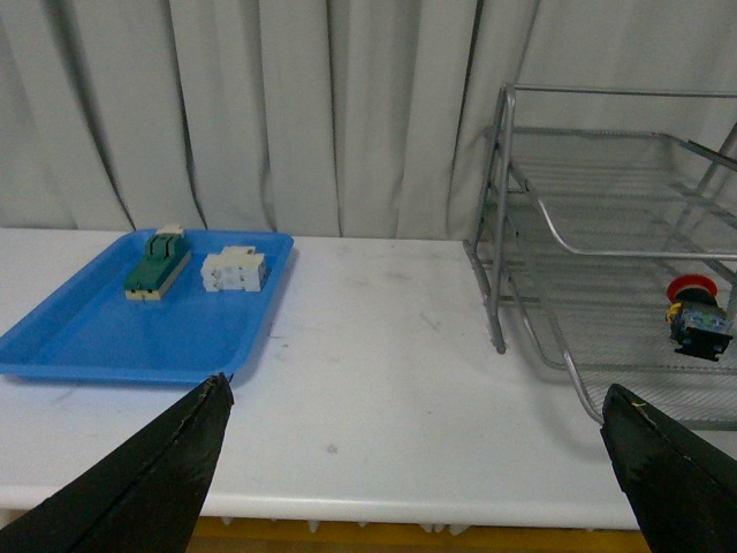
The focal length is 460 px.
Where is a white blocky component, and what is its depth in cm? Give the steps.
Location: (236, 267)
Edge pixels: (202, 269), (265, 269)
Size in the image = 265 - 202 = 63 px
Real size ≈ 8.0 cm
Depth = focal length * real size / size in the image = 460 * 8.0 / 63 = 58.4 cm
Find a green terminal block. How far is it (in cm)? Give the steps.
Location: (167, 256)
Edge pixels: (144, 256), (175, 277)
Size in the image = sqrt((175 - 144)^2 + (277 - 256)^2) = 37 px
Real size ≈ 5.3 cm
Depth = focal length * real size / size in the image = 460 * 5.3 / 37 = 65.9 cm
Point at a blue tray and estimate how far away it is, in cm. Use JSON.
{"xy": [85, 333], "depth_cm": 52.9}
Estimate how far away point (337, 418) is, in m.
0.430
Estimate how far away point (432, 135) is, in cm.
63.9
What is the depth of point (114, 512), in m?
0.063
